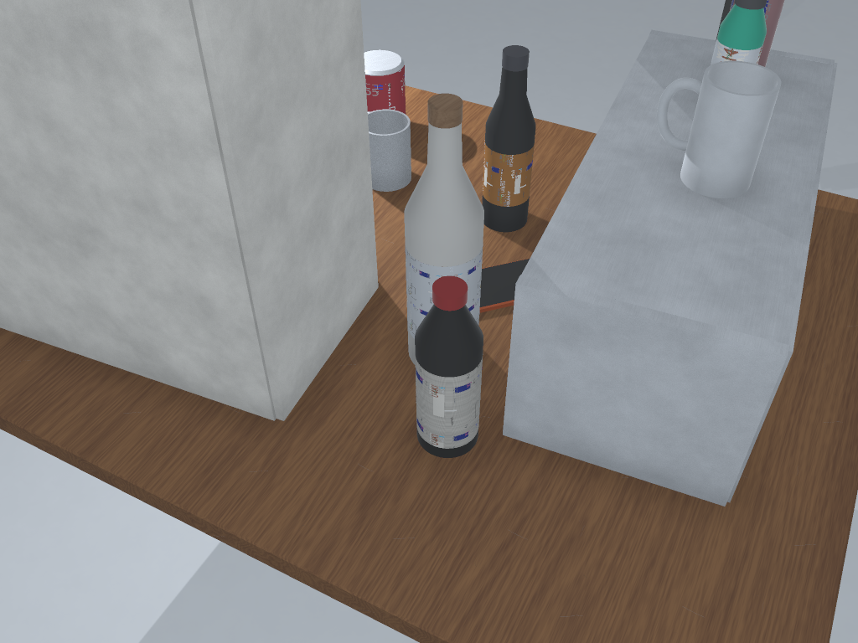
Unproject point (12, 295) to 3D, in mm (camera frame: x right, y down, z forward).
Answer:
(-443, -28, 891)

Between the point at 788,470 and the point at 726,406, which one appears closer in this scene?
the point at 726,406

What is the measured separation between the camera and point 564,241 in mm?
737

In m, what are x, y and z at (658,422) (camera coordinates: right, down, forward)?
(0.201, 0.089, 0.734)

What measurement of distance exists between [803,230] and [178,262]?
557mm

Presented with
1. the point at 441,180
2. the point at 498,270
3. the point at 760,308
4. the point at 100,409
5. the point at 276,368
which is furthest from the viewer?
the point at 498,270

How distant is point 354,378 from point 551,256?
27.6cm

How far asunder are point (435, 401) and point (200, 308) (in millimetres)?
233

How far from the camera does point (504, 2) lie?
3.827 m

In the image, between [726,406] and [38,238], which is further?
[38,238]

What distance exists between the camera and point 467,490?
78.5cm

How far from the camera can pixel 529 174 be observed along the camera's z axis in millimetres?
1030

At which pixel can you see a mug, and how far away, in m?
(390, 149), 1.097 m

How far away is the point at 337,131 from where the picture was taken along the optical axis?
0.786 metres

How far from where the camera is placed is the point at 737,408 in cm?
68.7

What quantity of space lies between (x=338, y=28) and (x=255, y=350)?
0.985 feet

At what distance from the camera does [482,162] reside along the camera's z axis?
1.194 metres

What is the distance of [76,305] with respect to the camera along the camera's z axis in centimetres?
85.3
